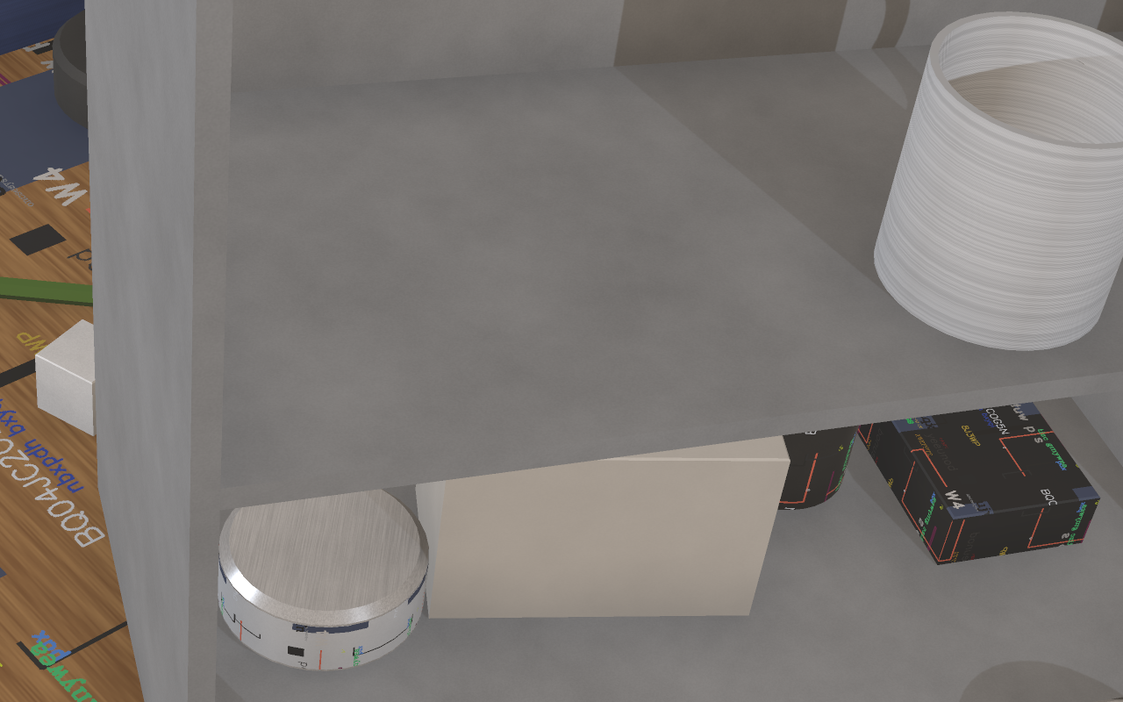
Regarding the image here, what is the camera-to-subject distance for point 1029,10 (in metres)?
0.885

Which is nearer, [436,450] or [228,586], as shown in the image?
[436,450]

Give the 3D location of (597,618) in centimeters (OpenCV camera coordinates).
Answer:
(1.5, 11.3, 86.0)

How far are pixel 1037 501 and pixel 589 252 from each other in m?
0.284

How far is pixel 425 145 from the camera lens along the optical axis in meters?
0.773

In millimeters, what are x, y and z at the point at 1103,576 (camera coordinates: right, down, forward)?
(244, 102, 918)

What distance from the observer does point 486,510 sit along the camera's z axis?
0.810 meters

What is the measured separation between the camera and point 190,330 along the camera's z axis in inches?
22.74

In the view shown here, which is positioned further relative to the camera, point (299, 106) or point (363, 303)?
point (299, 106)

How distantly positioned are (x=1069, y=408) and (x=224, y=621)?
1.425 feet

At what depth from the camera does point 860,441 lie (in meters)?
0.969

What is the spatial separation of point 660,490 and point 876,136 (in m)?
0.166

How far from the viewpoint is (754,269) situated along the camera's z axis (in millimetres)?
739

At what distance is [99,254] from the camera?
78.5cm

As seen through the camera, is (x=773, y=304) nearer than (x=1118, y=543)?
Yes

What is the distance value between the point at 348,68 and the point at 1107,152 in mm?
293

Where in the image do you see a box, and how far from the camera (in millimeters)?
[983,481], 912 millimeters

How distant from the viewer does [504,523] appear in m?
0.816
